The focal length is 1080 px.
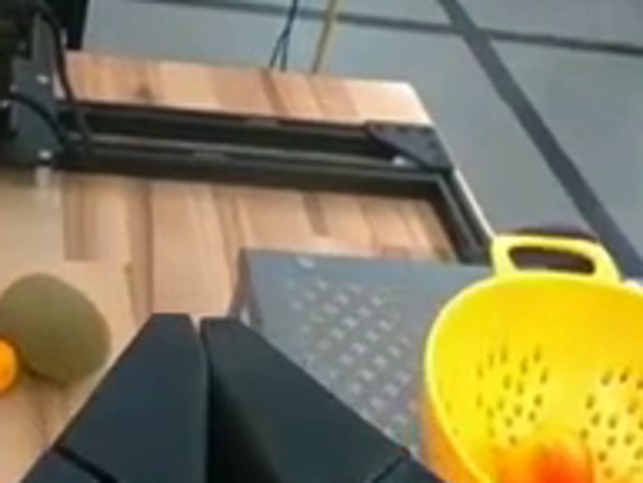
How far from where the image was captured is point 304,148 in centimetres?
89.5

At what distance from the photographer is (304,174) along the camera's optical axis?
862mm

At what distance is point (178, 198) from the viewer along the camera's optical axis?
80.8cm

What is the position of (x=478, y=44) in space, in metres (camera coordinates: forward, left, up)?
(3.249, -0.436, 0.574)

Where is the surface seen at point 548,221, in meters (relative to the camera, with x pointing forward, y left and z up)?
(2.583, -0.491, 0.050)

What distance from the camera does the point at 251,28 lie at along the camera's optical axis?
303.1cm

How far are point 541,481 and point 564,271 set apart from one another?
0.288 feet

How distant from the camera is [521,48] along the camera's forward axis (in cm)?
329.2

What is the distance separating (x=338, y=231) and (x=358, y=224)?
0.02m

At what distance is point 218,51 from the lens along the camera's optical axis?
286.3 centimetres

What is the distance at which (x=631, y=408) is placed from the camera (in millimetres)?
465

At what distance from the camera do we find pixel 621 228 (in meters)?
2.65

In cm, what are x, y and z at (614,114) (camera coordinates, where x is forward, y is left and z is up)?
(309.3, -76.4, 34.7)

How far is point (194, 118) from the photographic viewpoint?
0.88m

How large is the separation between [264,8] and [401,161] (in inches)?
91.85
